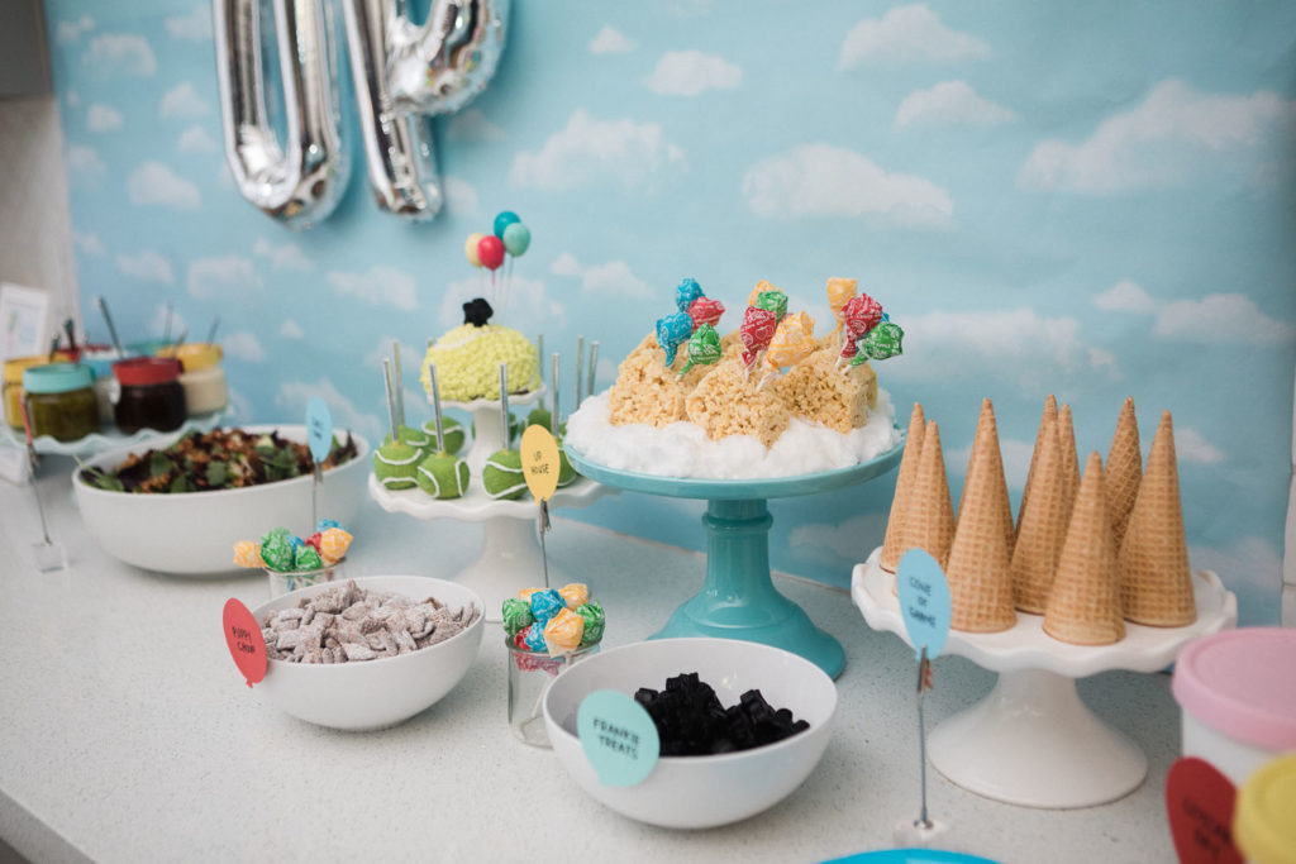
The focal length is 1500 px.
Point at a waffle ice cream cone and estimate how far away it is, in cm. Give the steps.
Location: (981, 539)
Opposite edges: (978, 633), (986, 399)
Span in the image = sqrt((986 - 978)**2 + (633 - 399)**2) = 234 px
Physical span ~ 13.1 cm
Depth = focal length * physical span / span in the image = 1500 * 13.1 / 234 = 84.0 cm
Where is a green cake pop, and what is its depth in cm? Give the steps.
Location: (441, 463)
Opposite edges: (432, 364), (446, 497)
Span in the image = sqrt((446 - 432)**2 + (497 - 364)**2) = 134 px
Physical span ~ 10.1 cm
Depth = focal length * physical span / span in the image = 1500 * 10.1 / 134 = 113.1 cm
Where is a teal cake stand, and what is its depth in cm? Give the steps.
Location: (743, 554)
Opposite edges: (570, 448), (844, 663)
Span in the image = sqrt((844 - 570)**2 + (663 - 448)**2) = 348 px
Physical span ~ 24.1 cm
Depth = focal length * physical span / span in the image = 1500 * 24.1 / 348 = 103.9 cm
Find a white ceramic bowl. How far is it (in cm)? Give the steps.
Location: (213, 511)
Opposite edges: (89, 528), (363, 488)
Span in the image = sqrt((363 - 89)**2 + (528 - 488)**2) = 277 px
Physical span ~ 22.5 cm
Depth = focal length * physical span / span in the image = 1500 * 22.5 / 277 = 121.8 cm
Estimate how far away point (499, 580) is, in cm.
117.1
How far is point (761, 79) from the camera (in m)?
1.14
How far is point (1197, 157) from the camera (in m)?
0.95
